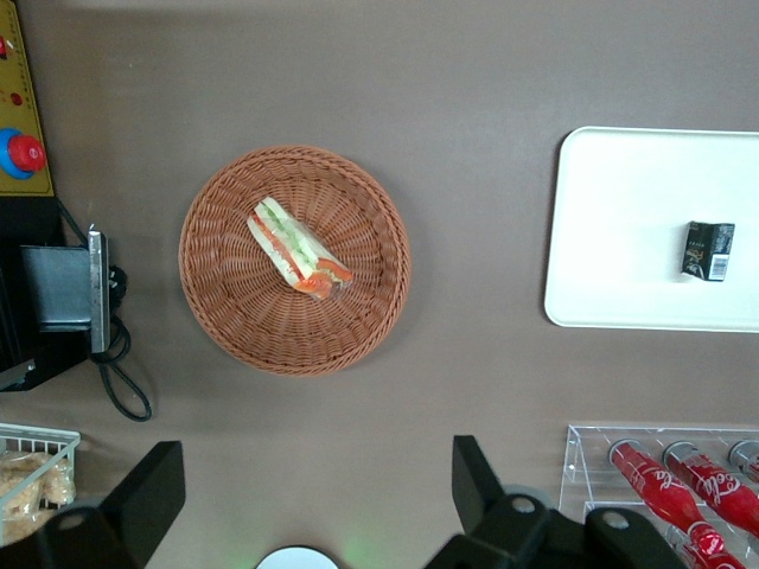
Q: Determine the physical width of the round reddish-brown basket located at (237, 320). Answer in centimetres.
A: roughly 29.2 centimetres
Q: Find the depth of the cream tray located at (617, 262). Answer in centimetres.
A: About 62.6 centimetres.
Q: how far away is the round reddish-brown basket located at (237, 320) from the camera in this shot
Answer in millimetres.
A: Close to 629 millimetres.
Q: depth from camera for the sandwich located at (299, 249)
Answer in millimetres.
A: Roughly 525 millimetres.
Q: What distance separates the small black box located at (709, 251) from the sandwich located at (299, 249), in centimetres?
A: Roughly 51.1 centimetres in a straight line.
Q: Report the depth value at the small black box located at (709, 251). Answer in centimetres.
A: Maybe 57.7 centimetres.
